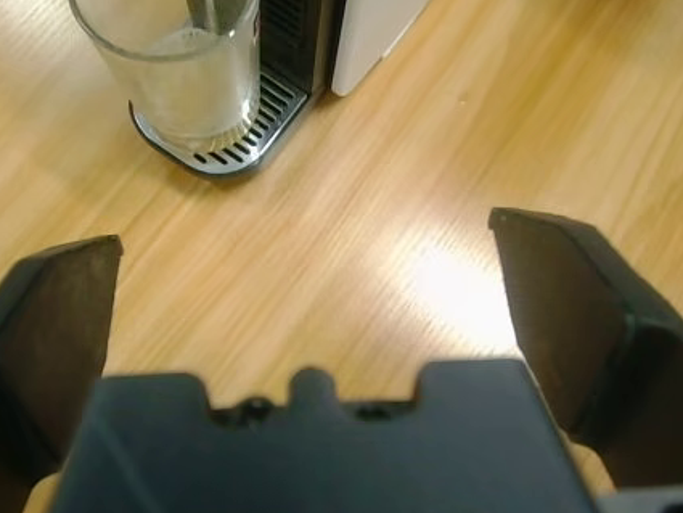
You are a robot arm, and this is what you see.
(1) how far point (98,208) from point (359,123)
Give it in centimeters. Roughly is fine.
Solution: 16 cm
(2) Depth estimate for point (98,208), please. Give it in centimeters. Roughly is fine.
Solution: 26 cm
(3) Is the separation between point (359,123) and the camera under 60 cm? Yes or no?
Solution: Yes
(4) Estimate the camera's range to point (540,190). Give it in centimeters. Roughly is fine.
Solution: 30 cm
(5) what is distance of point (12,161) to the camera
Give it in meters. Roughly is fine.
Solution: 0.26 m
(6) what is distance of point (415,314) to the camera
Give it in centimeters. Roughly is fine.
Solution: 27 cm
